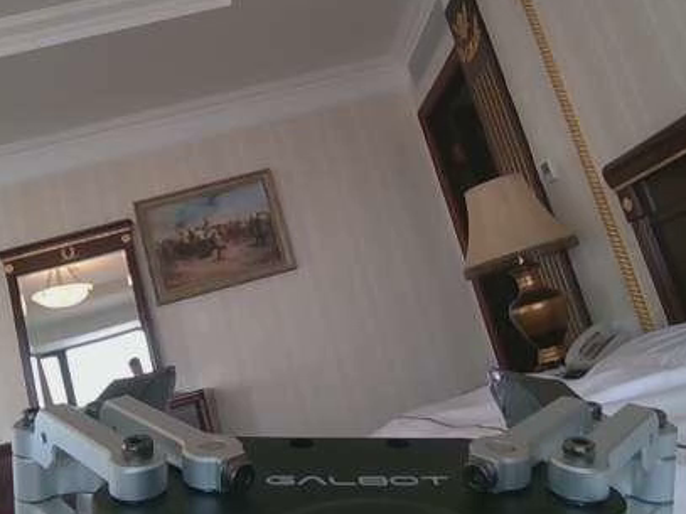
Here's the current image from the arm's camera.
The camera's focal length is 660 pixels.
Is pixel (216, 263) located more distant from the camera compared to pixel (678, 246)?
yes

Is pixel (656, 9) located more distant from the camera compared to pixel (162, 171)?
no

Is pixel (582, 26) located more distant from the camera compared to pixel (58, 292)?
no

